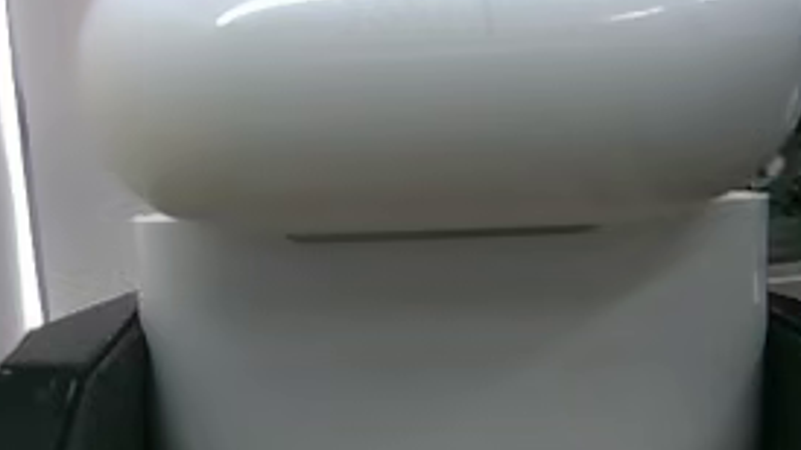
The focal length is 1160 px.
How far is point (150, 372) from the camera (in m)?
0.09
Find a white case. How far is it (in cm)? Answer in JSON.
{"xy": [448, 355], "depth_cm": 8.8}
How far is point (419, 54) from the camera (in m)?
0.07
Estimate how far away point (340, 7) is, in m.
0.07
